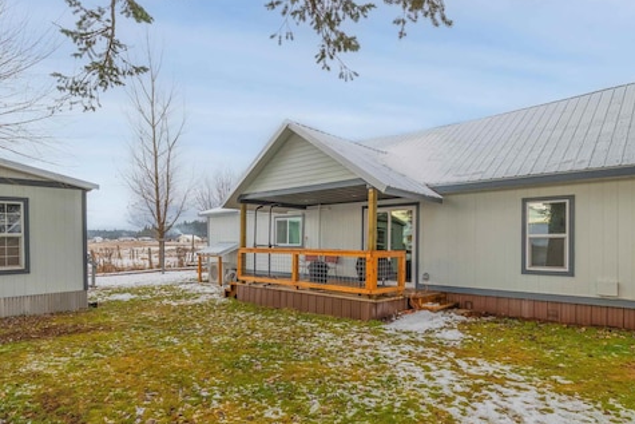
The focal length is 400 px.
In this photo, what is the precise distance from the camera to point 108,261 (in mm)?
17716

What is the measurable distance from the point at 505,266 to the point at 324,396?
20.6ft

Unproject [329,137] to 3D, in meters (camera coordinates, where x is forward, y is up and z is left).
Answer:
(10.22, 1.85, -0.27)

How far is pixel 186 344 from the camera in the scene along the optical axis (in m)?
6.03

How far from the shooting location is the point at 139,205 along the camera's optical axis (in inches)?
907

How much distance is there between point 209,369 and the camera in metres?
4.86

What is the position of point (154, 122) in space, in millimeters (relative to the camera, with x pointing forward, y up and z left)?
(19337, 4333, 8002)

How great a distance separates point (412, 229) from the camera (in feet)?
34.3

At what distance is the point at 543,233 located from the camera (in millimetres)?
8572

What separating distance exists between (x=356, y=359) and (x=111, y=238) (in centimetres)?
3271

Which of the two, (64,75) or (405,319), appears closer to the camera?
(64,75)

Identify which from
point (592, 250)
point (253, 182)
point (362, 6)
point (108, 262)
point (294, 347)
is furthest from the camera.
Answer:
point (108, 262)

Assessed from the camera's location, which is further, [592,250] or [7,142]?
[592,250]

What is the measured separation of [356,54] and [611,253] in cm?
623

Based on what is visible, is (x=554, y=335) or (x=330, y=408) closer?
(x=330, y=408)

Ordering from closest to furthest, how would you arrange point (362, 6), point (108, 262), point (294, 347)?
point (362, 6)
point (294, 347)
point (108, 262)

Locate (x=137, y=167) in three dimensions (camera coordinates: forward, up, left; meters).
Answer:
(19.95, 2.21, 9.22)

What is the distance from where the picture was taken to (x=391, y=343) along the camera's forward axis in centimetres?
642

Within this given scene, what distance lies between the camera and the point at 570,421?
3637 millimetres

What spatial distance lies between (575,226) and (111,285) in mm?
13591

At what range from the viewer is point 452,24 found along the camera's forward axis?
4.77 m

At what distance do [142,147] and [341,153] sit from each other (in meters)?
14.1

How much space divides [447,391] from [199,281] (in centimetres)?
1192
